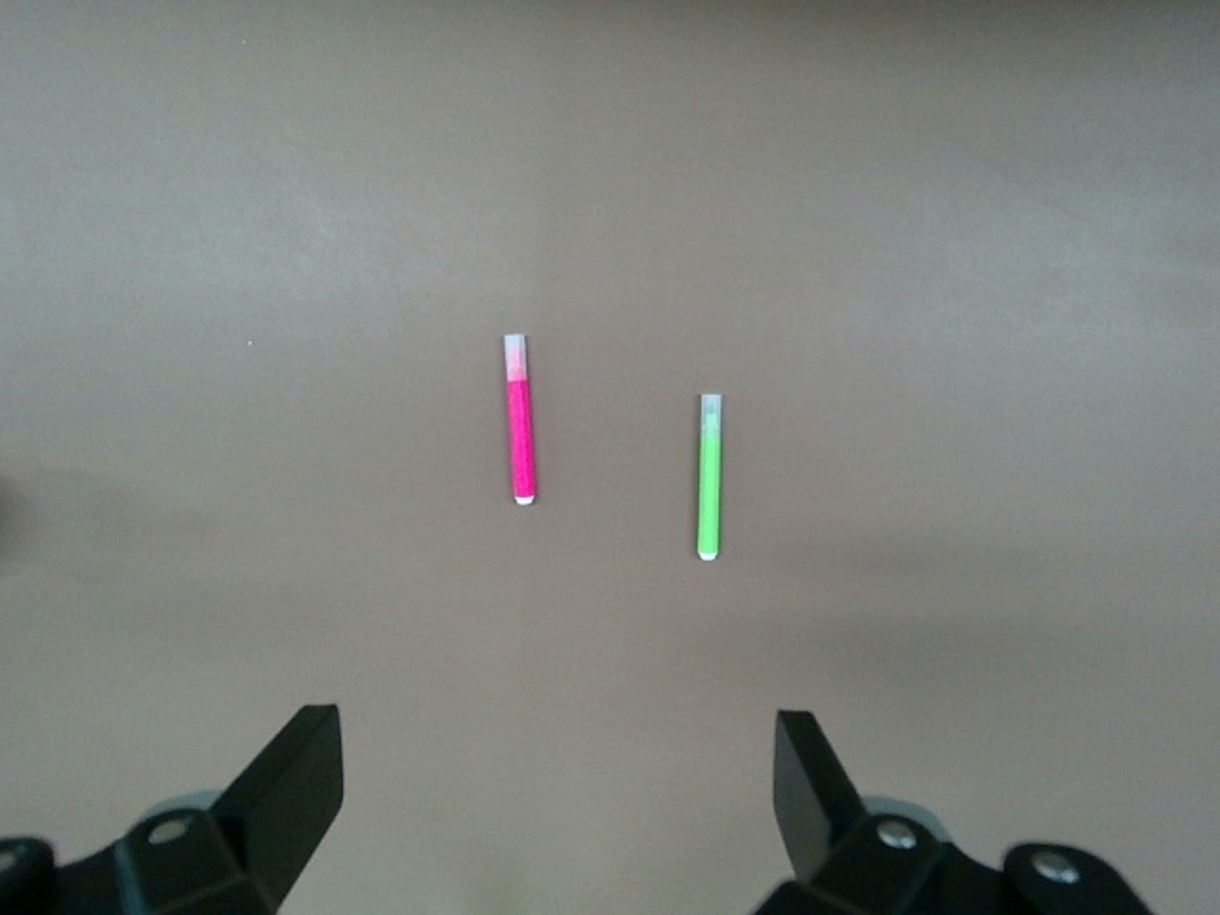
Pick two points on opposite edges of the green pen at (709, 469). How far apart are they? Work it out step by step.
True span ~ 13.2 cm
Opposite edges: (707, 559), (712, 393)
Apparent span = sqrt((712 - 707)**2 + (559 - 393)**2) = 166 px
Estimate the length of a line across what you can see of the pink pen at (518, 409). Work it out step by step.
True span ~ 13.3 cm
Opposite edges: (513, 334), (525, 503)
Apparent span = sqrt((525 - 513)**2 + (503 - 334)**2) = 169 px
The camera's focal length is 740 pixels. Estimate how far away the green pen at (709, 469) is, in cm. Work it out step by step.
Distance from the camera = focal length * true span / apparent span = 740 * 13.2 / 166 = 58.8 cm
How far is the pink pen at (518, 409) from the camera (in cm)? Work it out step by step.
Distance from the camera = focal length * true span / apparent span = 740 * 13.3 / 169 = 58.2 cm
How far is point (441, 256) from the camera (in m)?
0.566
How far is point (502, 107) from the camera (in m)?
0.550
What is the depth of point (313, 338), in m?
0.575
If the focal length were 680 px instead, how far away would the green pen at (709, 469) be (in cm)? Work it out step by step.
Distance from the camera = focal length * true span / apparent span = 680 * 13.2 / 166 = 54.1 cm
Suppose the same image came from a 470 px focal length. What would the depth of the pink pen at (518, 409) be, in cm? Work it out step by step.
Distance from the camera = focal length * true span / apparent span = 470 * 13.3 / 169 = 37.0 cm
